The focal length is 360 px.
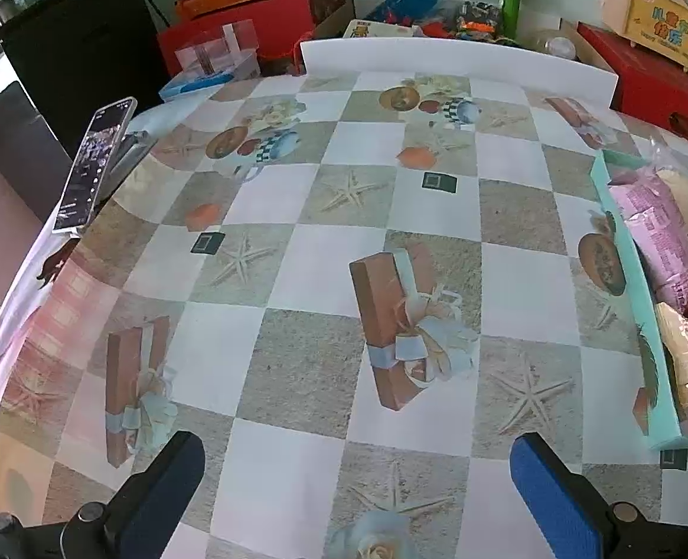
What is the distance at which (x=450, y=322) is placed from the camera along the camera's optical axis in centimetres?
19.3

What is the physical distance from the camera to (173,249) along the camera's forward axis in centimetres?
25.8

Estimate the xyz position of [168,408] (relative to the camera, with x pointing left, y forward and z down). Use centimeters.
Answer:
(10.4, 18.7, 7.2)

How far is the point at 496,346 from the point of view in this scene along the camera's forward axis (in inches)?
7.12

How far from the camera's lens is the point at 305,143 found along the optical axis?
12.07 inches

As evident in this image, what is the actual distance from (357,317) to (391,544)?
0.396ft

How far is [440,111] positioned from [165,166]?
0.869ft

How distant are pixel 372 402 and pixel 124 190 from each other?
26.5 cm

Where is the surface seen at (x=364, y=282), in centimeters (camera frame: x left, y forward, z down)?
(-1.2, 21.4, 0.2)

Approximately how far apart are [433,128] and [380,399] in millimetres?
241

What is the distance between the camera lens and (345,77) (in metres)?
0.380

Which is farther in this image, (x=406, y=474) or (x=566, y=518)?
(x=406, y=474)

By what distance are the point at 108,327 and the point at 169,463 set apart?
18.8 cm

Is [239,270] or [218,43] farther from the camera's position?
[218,43]

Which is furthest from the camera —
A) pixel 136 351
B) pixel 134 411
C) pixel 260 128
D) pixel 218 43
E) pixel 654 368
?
pixel 218 43

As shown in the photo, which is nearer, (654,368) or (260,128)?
(654,368)

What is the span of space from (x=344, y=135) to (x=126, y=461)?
30.1 centimetres

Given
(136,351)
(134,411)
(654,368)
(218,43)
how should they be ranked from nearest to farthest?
1. (654,368)
2. (134,411)
3. (136,351)
4. (218,43)

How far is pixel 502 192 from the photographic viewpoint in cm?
24.7

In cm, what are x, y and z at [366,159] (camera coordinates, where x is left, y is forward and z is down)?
(-1.7, 28.1, -9.7)

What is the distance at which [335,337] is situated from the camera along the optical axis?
197 millimetres

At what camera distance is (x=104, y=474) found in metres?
0.164

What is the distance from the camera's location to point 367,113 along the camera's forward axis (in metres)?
0.326
